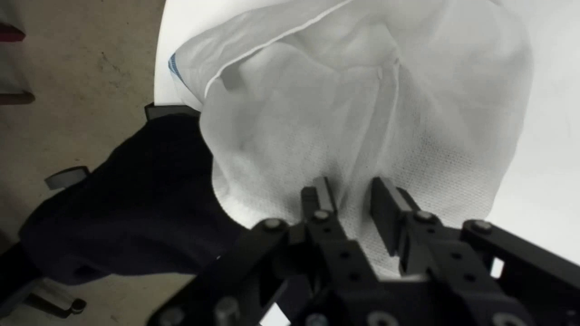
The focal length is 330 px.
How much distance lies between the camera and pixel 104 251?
7.54 inches

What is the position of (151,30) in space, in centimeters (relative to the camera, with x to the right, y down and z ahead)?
(-42.3, -40.7, 100.7)

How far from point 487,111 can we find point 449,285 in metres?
0.151

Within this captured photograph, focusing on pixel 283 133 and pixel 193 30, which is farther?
pixel 193 30

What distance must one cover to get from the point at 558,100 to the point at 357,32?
0.304m

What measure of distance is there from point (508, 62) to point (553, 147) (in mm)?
235

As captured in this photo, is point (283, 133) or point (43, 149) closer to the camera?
point (283, 133)

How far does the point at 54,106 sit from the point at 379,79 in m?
1.285

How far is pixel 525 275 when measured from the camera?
10.4 cm

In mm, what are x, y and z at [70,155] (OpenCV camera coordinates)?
(-801, -34, 1206)

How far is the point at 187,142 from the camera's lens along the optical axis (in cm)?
24.5

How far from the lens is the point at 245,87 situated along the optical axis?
23.6 cm

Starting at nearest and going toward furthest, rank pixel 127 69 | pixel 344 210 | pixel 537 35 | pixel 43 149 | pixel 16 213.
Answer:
pixel 344 210, pixel 537 35, pixel 127 69, pixel 43 149, pixel 16 213

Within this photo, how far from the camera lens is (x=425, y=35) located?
0.271 metres

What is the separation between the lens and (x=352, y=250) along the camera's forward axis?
101 millimetres

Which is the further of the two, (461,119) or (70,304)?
(70,304)

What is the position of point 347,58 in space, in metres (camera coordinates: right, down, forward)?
(0.038, -0.072, 0.227)

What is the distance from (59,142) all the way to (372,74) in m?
1.322

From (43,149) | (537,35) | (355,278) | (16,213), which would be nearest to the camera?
(355,278)

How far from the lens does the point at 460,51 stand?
261 mm

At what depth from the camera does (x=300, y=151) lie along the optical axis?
0.176 metres

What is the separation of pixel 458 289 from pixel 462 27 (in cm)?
25.6

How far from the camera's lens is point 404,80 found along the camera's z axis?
7.40 inches
